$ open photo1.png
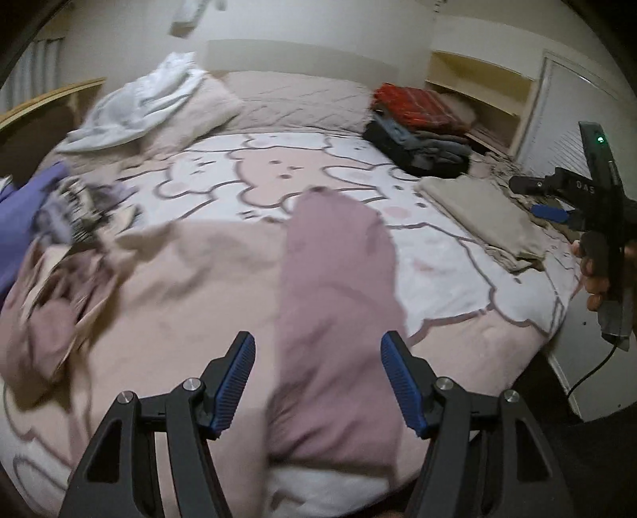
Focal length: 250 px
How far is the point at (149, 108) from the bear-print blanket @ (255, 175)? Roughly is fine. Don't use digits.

four hundred eleven millimetres

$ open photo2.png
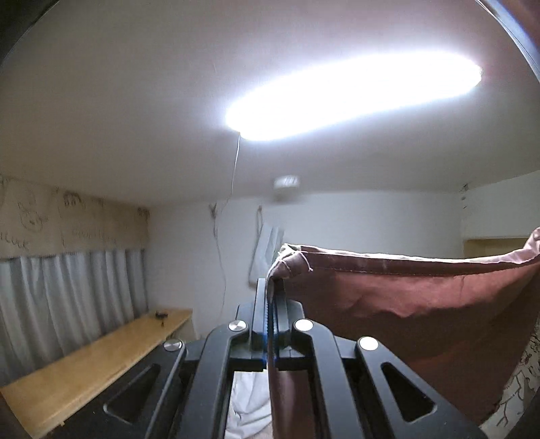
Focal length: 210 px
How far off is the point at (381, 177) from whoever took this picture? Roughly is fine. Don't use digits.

seven hundred ninety-four millimetres

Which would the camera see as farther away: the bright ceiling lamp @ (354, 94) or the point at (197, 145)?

the point at (197, 145)

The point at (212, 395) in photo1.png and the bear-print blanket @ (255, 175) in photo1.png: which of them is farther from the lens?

the bear-print blanket @ (255, 175) in photo1.png

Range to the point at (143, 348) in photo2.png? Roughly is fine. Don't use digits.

six hundred twenty millimetres

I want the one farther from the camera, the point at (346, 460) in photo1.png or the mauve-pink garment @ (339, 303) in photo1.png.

the mauve-pink garment @ (339, 303) in photo1.png

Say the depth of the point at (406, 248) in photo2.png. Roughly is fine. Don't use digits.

one thousand sixty-six millimetres

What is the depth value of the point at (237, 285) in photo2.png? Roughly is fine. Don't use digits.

one thousand one hundred thirteen millimetres

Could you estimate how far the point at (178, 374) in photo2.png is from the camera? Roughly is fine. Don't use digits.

fifty-three millimetres

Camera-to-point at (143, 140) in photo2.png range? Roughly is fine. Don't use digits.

three hundred eighty-four millimetres

